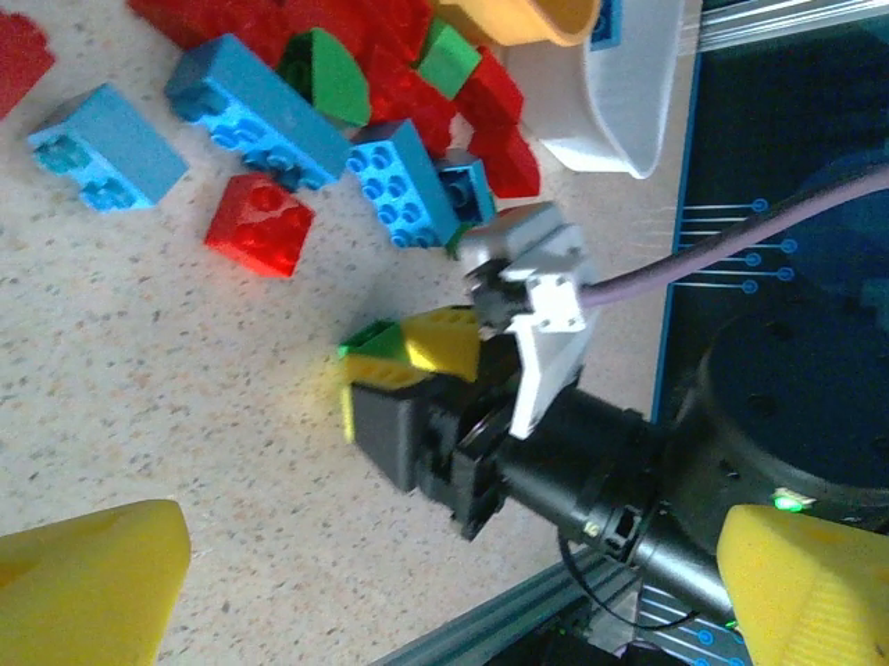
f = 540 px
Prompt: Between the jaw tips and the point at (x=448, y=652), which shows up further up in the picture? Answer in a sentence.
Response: The jaw tips are further up in the picture.

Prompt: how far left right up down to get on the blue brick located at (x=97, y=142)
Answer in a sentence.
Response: The gripper is lined up with the blue brick located at (x=97, y=142) once it moves 4.0 in left and 2.0 in up.

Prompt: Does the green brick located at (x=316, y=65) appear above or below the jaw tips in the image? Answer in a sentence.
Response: In the image, the green brick located at (x=316, y=65) is above the jaw tips.

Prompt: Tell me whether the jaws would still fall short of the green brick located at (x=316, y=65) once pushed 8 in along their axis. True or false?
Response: False

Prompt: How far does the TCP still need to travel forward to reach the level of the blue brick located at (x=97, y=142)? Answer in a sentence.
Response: The fingertips would draw even with the blue brick located at (x=97, y=142) after a forward move of 3.6 in.

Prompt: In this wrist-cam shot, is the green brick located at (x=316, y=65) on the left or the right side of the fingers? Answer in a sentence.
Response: In this image, the green brick located at (x=316, y=65) sits on the gripper's left.

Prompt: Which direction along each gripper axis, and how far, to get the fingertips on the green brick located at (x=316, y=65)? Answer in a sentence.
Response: Measured from the fingertips in the gripper's frame, the green brick located at (x=316, y=65) lies 2.2 in left, 2.8 in up and 6.6 in forward.

